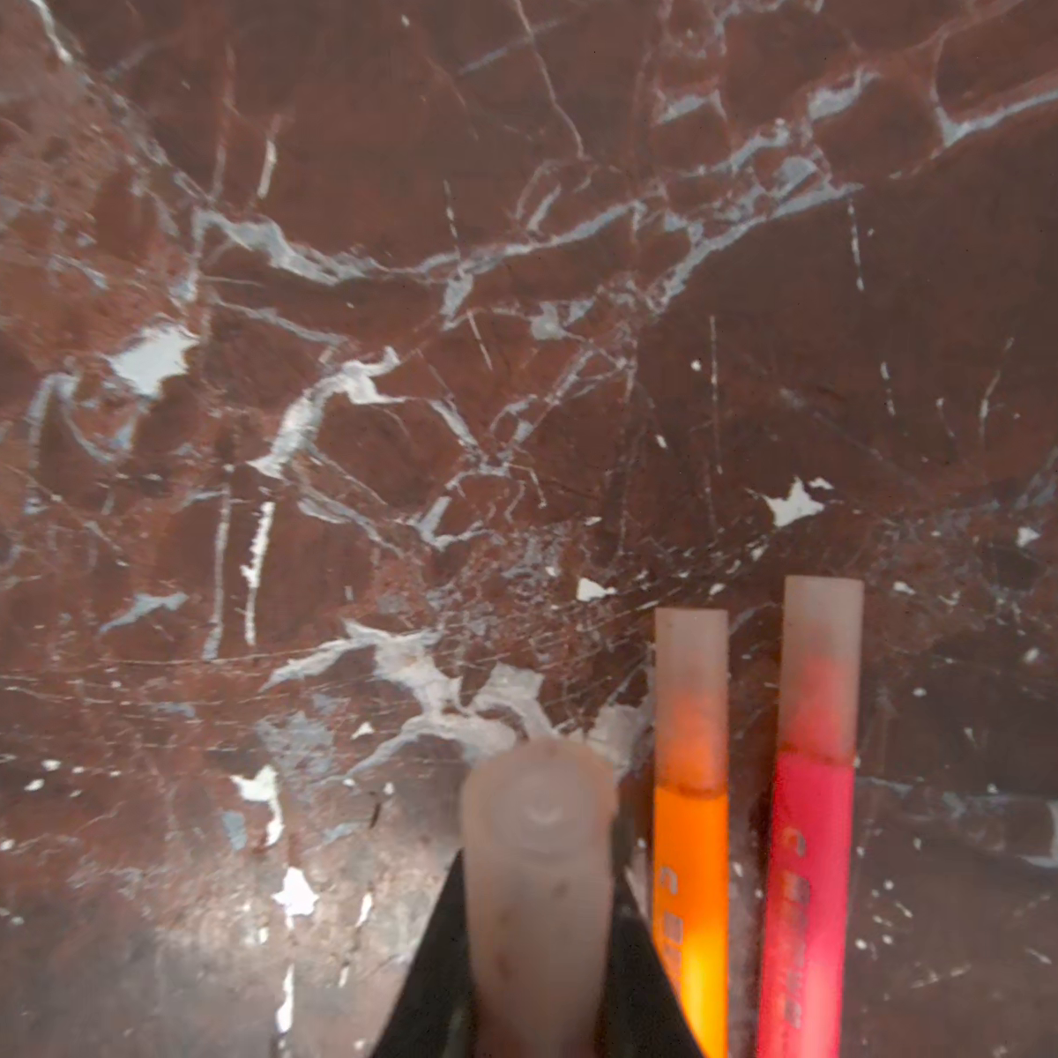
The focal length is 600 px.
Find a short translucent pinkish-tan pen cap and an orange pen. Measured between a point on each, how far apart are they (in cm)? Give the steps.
Short translucent pinkish-tan pen cap: pixel (823, 600), depth ≈ 12.5 cm
Orange pen: pixel (687, 909), depth ≈ 12.0 cm
Gap in the image plane ≈ 6.5 cm
Depth gap = 12.5 − 12.0 = 0.5 cm
Total distance = √(gap in the image plane² + depth gap²) = √(6.5² + 0.5²) = 6.5 cm
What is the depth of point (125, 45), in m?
0.151
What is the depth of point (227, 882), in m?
0.138
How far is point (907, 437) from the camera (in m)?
0.137
